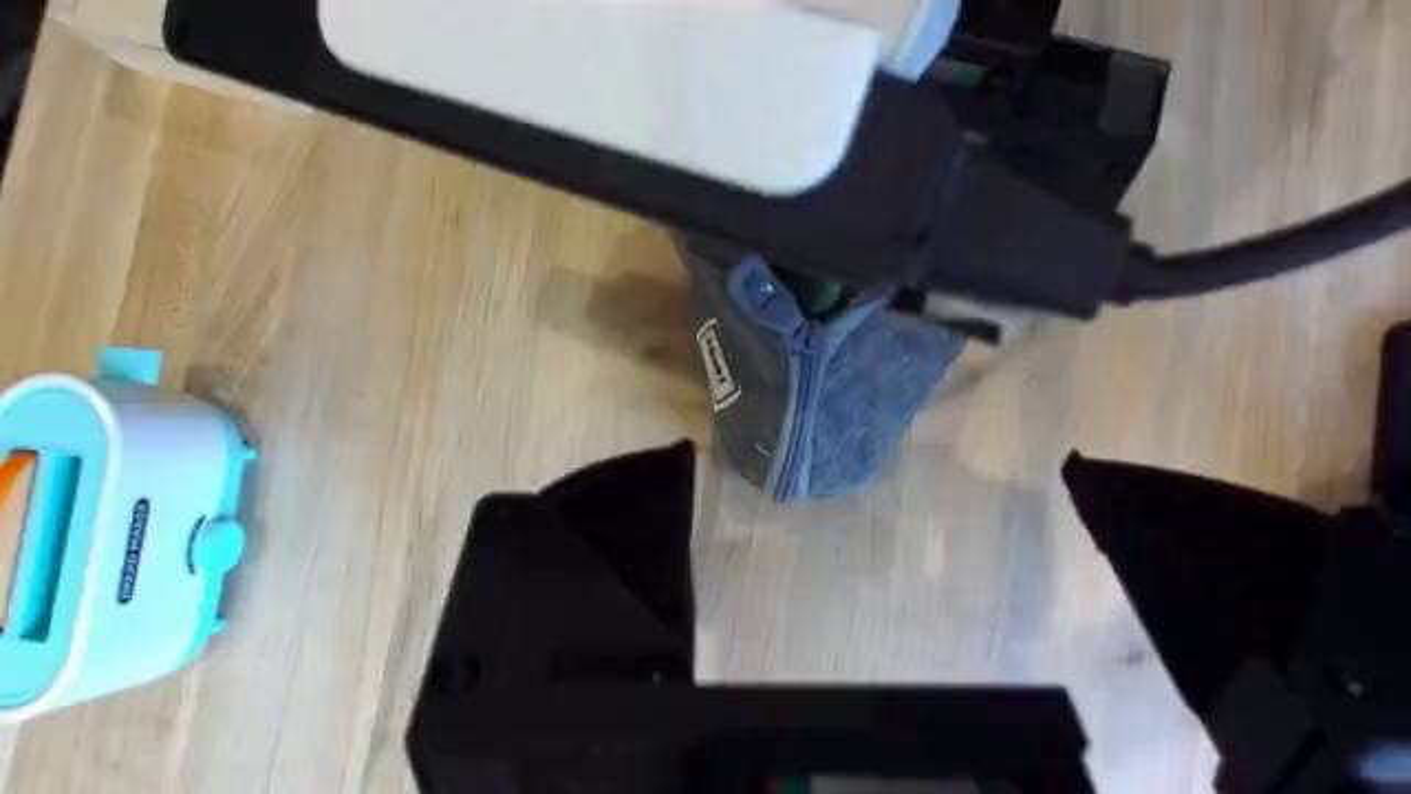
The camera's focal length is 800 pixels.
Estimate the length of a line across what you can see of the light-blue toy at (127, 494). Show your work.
Real size ≈ 14.6 cm
Opposite edges: (127, 349), (127, 689)
Apparent size = 689 − 349 = 340 px
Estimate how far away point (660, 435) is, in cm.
38.6
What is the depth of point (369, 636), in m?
0.391
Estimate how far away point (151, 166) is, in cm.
43.2
